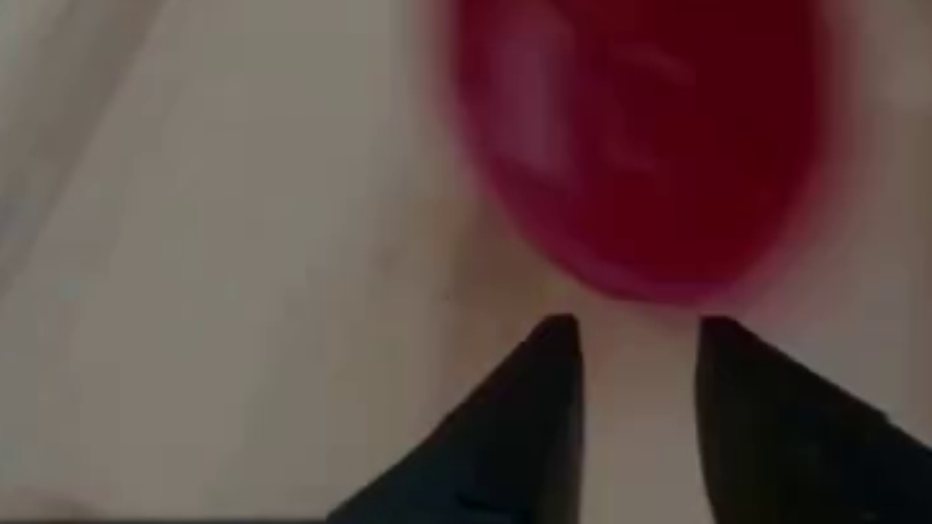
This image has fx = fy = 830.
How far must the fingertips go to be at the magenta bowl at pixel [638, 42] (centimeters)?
about 8.7 centimeters
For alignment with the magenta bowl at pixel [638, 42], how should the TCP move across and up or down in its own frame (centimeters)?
0.2 centimeters to the right, then 3.0 centimeters up
